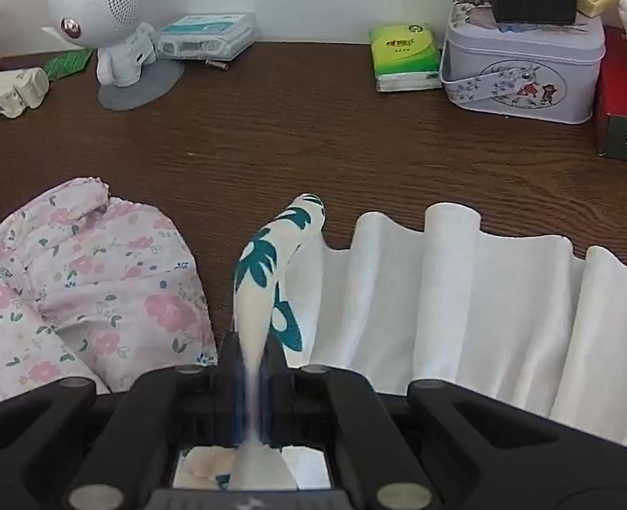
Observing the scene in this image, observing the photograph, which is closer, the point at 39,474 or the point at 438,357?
the point at 39,474

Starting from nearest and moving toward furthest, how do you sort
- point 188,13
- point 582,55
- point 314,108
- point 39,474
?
point 39,474
point 582,55
point 314,108
point 188,13

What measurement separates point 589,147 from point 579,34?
7.3cm

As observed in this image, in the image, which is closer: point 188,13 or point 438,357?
point 438,357

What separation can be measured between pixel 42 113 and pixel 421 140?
0.368 m

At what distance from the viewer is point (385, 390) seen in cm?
23.8

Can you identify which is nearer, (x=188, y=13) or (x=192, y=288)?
(x=192, y=288)

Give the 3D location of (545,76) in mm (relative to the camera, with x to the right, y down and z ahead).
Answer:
(149, -109, 296)

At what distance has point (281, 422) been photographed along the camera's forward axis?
3.94 inches

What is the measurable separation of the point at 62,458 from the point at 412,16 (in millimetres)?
396

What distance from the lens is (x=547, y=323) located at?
0.237 meters

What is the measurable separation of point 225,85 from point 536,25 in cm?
25.0

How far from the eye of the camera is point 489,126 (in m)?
0.331

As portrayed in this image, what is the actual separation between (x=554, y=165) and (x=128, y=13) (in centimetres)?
33.3

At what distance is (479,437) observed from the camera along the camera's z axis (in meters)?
0.071

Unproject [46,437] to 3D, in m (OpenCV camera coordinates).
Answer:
(-0.038, 0.027, 0.066)

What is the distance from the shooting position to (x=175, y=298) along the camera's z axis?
0.270 meters

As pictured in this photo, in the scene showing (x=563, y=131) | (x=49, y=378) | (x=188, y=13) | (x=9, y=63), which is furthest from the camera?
(x=9, y=63)

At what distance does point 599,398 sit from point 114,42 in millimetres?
420

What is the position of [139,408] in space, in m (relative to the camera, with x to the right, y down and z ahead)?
(-0.028, 0.025, 0.080)

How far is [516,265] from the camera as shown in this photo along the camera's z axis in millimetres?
262

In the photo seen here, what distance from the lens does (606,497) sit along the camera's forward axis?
0.054 m

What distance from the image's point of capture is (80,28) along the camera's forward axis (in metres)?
0.356
